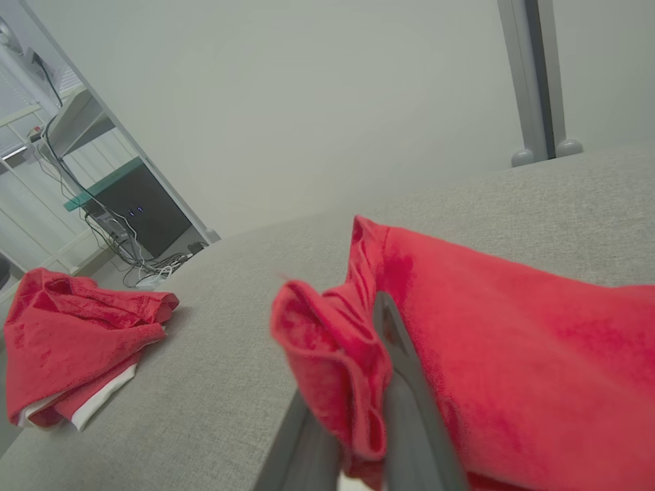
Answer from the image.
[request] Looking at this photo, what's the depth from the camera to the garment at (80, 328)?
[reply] Roughly 31.6 centimetres.
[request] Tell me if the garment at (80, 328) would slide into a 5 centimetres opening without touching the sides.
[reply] No.
